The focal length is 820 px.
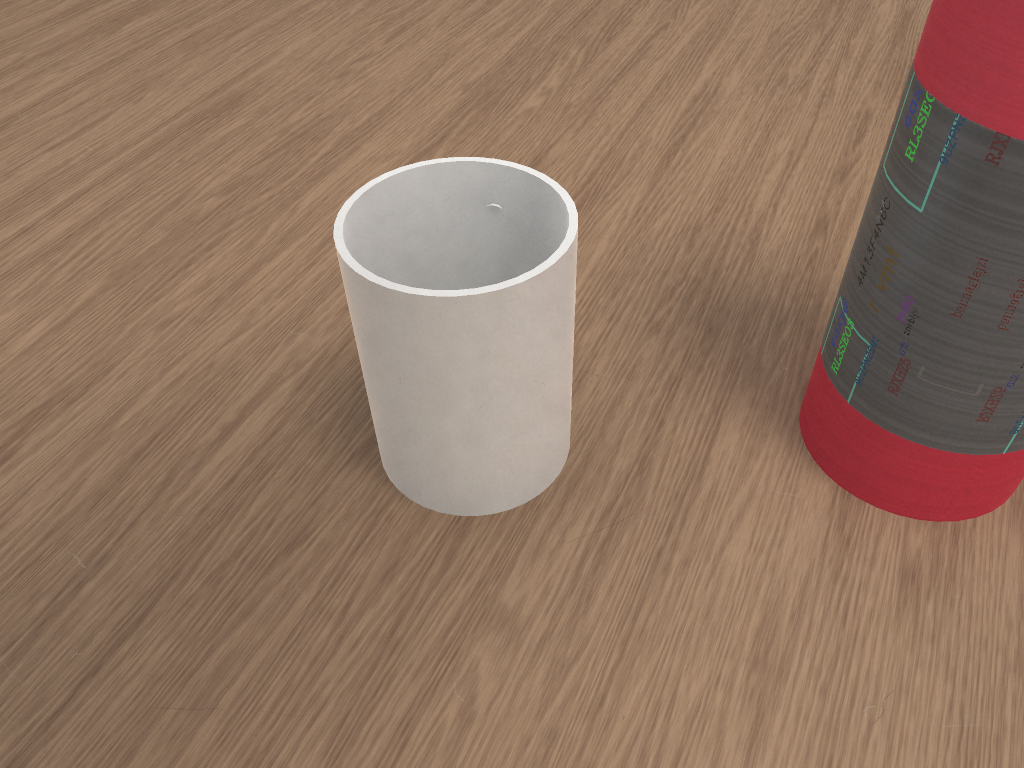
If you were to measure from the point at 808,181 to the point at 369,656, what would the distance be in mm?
373

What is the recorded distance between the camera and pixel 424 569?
1.009 ft

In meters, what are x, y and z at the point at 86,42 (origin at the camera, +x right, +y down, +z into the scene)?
(-0.343, -0.275, 0.662)

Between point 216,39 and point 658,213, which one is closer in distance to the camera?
point 658,213

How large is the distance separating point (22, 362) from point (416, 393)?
23.3cm

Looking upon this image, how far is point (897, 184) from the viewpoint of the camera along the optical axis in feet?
0.840

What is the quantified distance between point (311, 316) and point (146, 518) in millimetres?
130

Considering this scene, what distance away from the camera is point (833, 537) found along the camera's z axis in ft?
1.027

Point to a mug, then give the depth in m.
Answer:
[464,351], 0.262 m

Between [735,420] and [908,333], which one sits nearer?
[908,333]

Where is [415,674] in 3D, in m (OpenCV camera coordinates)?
(-0.033, 0.098, 0.279)

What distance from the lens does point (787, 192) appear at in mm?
482

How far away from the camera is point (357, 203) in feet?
0.938

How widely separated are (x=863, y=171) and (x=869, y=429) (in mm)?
254

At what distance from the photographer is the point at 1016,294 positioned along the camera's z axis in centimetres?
24.1

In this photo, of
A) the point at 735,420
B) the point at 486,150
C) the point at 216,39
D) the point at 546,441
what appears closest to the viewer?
the point at 546,441

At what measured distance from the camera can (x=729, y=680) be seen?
27.4 cm

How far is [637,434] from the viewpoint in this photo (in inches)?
13.86
